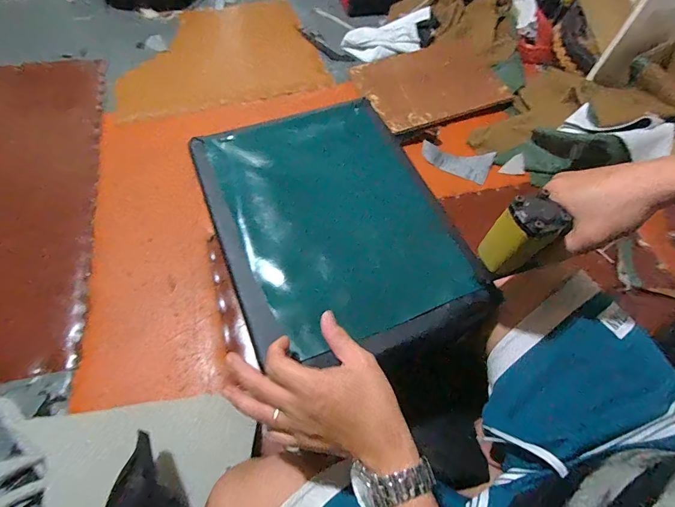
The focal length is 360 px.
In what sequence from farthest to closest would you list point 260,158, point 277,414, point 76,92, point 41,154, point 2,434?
1. point 76,92
2. point 41,154
3. point 2,434
4. point 260,158
5. point 277,414

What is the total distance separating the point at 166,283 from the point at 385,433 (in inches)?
23.19

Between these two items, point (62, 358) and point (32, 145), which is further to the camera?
point (32, 145)

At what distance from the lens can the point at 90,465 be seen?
1.815ft

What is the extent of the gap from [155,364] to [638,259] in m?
1.04

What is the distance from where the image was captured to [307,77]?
1.09 metres

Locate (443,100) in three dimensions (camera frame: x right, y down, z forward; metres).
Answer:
(0.303, -0.439, 1.027)

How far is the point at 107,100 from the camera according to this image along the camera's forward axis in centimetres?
98.6

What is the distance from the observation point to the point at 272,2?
1.22 meters

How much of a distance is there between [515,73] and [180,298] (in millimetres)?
1116

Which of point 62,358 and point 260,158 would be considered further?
point 62,358

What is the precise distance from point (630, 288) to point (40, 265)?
4.209ft

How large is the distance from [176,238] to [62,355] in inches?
11.67

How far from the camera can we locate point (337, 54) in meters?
1.14

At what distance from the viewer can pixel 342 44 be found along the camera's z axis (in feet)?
3.76

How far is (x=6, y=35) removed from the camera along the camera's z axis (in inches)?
41.15

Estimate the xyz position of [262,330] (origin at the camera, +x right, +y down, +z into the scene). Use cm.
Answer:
(-8.5, 8.7, 40.6)

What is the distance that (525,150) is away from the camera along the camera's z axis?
3.112 ft

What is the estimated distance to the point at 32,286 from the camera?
746 millimetres

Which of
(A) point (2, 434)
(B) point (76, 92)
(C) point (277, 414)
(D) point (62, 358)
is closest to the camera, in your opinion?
(C) point (277, 414)

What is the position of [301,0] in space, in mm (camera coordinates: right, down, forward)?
(-125, -883, 1256)
